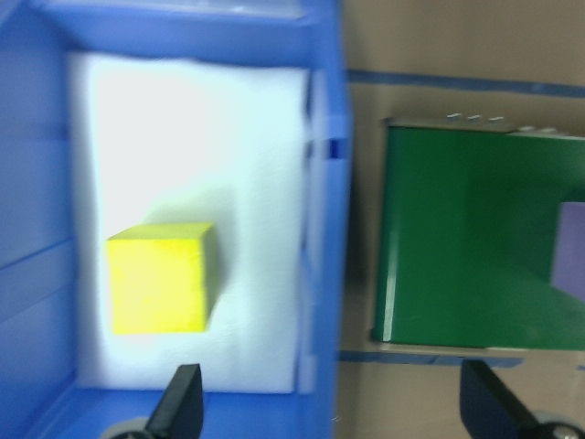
* **the surface at [425, 57] range from camera (cm):** 33.1
* **distance camera to the surface at [110, 123] (cm):** 30.5
* **the surface at [221, 230] z-depth (cm):** 32.1
